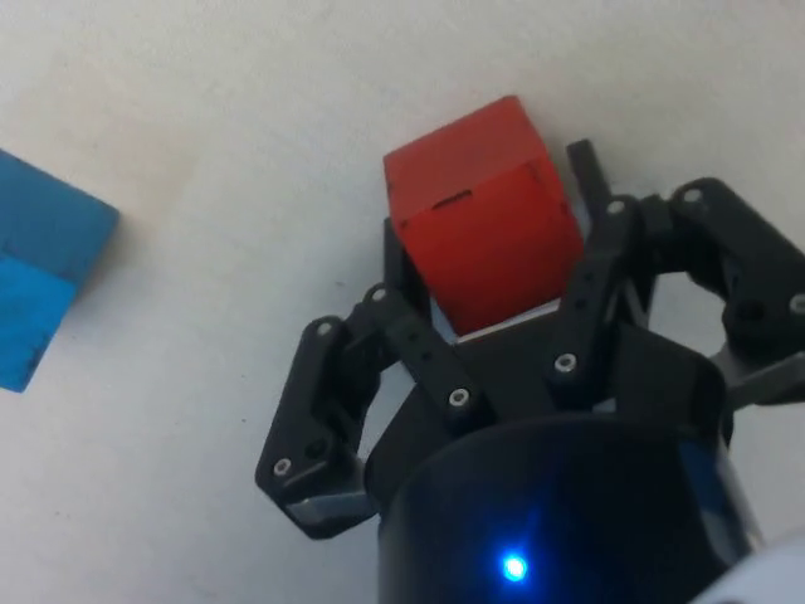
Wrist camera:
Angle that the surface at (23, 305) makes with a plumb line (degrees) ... 89
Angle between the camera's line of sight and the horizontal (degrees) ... 56
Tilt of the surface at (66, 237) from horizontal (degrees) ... 89
